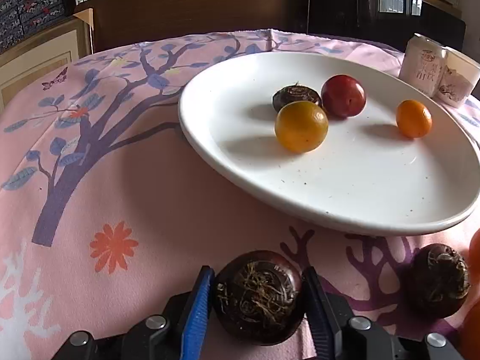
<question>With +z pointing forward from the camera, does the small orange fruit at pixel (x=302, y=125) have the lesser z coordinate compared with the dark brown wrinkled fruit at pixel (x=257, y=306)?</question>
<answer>No.</answer>
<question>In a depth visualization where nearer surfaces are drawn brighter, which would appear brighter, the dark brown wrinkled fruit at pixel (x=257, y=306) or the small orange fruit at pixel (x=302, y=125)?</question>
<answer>The dark brown wrinkled fruit.</answer>
